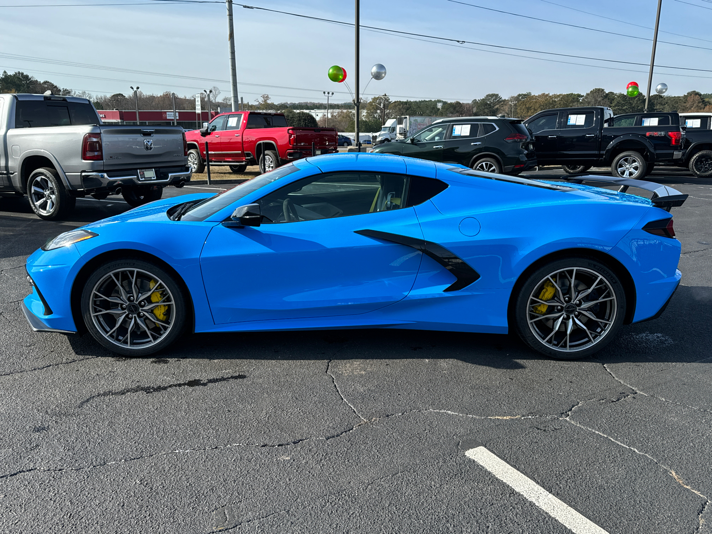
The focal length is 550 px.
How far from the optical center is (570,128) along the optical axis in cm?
1616

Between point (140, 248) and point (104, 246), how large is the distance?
251 mm

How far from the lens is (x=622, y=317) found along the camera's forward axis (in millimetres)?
3721

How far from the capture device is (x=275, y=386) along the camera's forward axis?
3357 mm

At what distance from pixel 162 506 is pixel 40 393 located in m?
1.48

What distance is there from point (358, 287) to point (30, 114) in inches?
339

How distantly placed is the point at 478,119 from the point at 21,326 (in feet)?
39.8

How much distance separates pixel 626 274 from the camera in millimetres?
3695

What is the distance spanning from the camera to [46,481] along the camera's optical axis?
7.99 feet

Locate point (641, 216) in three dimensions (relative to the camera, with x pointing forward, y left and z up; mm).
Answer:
(3688, -1924, 340)

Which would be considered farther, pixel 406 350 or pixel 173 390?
pixel 406 350

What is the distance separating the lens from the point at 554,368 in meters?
3.66

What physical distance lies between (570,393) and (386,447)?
1.29 m

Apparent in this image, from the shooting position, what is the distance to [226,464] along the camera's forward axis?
8.41 ft

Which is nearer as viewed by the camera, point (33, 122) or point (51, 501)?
point (51, 501)

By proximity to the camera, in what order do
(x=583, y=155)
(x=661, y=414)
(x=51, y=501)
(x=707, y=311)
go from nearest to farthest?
(x=51, y=501)
(x=661, y=414)
(x=707, y=311)
(x=583, y=155)

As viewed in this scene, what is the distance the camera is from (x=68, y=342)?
4023 millimetres

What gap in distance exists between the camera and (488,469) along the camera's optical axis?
8.27ft

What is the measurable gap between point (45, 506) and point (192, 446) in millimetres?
663

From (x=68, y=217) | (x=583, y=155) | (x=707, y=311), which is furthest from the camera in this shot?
(x=583, y=155)

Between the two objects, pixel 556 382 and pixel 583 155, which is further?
pixel 583 155

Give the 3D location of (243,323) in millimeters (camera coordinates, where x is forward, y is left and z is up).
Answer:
(3662, 754, -379)

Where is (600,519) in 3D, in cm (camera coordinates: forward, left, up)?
(220, -98, -101)
